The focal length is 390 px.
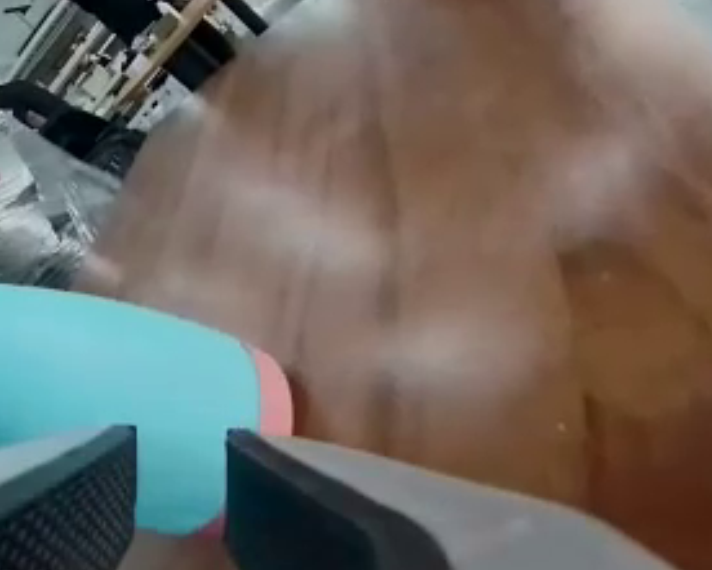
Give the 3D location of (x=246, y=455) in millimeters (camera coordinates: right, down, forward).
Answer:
(-25, 45, 97)

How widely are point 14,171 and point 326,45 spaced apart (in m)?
0.563

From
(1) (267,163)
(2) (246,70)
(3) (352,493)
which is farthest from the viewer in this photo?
(2) (246,70)

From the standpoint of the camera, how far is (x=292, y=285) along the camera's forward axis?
0.195 metres

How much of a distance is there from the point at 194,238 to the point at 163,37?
1.562 meters

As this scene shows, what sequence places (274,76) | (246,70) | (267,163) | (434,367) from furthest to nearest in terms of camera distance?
(246,70) > (274,76) > (267,163) > (434,367)

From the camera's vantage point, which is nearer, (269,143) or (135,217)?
(269,143)

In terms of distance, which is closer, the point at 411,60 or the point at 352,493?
the point at 352,493

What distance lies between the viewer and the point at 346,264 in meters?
0.183

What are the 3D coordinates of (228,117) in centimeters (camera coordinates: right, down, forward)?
(-12.2, -17.4, 36.8)

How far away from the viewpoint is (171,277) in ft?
0.885

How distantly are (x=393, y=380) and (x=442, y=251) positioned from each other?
51 mm

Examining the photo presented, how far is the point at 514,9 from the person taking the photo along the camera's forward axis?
0.640ft

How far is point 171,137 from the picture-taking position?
46.6 cm

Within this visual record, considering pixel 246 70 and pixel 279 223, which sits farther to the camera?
pixel 246 70

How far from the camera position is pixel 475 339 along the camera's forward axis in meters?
0.137

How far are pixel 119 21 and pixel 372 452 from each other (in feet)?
7.284

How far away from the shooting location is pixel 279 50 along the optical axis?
378 mm

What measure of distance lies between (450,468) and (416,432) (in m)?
0.016

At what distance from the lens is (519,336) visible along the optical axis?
12.9cm

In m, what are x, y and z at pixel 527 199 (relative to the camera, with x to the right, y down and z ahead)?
(0.063, -0.029, 0.149)

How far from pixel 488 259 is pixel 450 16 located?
0.566 feet

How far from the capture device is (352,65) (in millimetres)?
269
